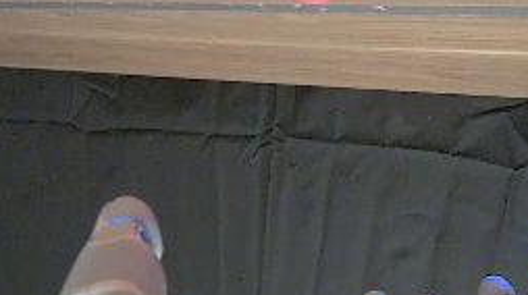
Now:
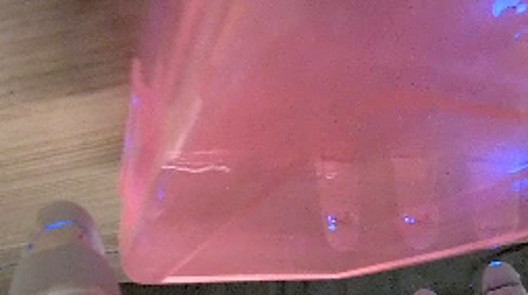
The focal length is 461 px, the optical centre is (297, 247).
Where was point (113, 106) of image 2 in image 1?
out of view
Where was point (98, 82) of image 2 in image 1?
out of view
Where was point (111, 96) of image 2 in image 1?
out of view
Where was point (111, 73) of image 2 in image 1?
out of view
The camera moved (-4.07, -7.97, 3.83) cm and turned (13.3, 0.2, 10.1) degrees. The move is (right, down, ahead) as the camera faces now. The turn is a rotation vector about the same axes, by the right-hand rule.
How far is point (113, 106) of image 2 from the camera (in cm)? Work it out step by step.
Same point in image 1: out of view, so can't triangulate
Depth: about 17.1 cm
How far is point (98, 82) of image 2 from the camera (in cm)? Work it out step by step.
Same point in image 1: out of view, so can't triangulate
Depth: about 15.3 cm
